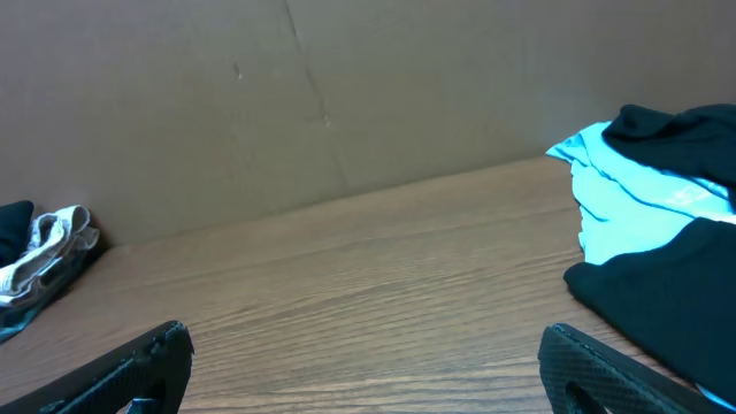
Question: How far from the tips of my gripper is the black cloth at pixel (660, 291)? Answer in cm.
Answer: 31.6cm.

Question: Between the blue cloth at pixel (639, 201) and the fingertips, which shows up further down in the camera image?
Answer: The fingertips.

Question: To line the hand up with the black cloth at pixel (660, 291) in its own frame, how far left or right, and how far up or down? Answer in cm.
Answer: Right: 23.8cm / down: 11.6cm.

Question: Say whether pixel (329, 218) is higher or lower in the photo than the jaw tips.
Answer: Higher.

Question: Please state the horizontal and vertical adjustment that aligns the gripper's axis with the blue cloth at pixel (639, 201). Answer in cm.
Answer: Right: 29.9cm / down: 9.3cm.

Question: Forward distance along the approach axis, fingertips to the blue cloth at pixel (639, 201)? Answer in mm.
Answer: 299mm.

